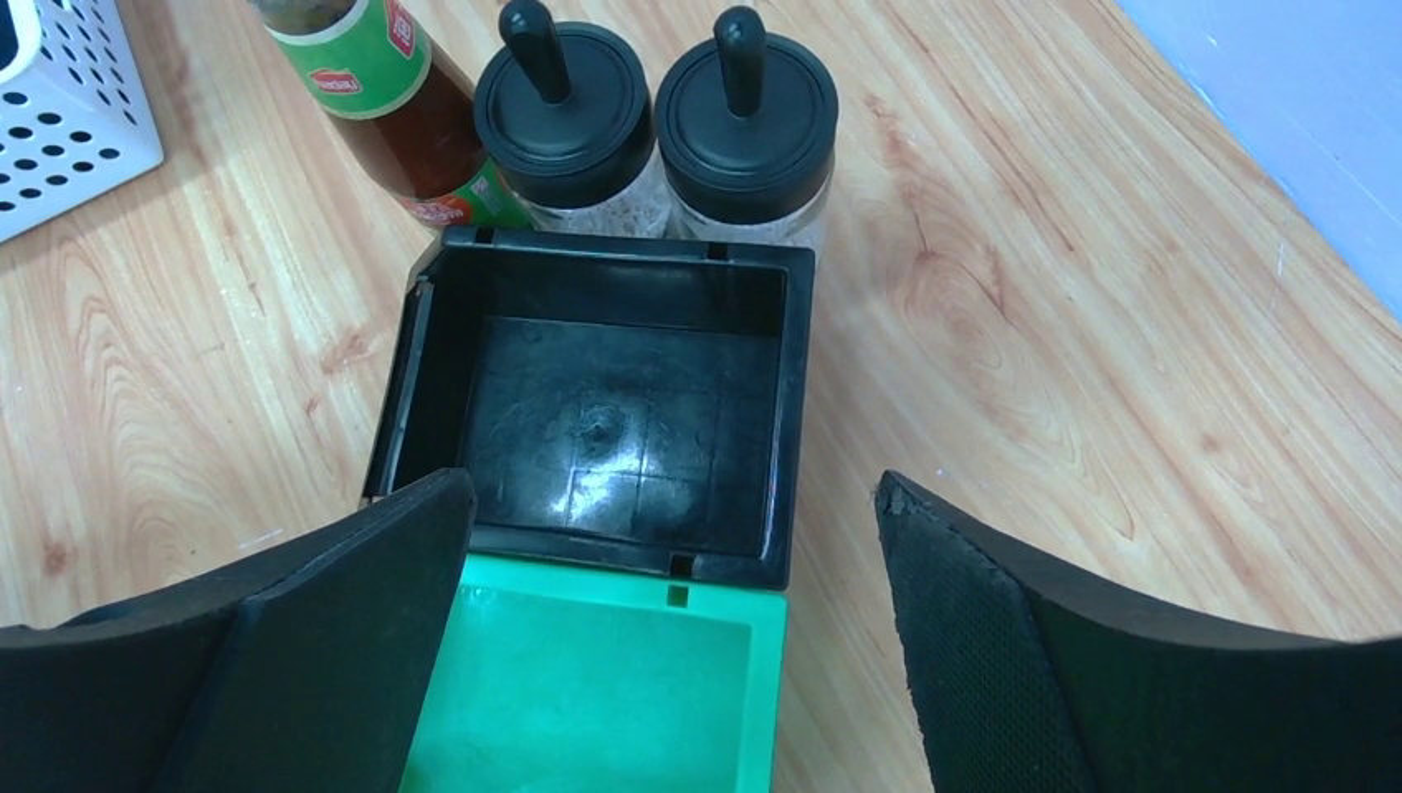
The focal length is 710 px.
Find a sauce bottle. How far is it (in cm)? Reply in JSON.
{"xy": [382, 78], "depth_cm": 22.0}
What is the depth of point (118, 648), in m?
0.061
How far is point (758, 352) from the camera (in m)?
0.325
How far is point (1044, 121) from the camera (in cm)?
34.1
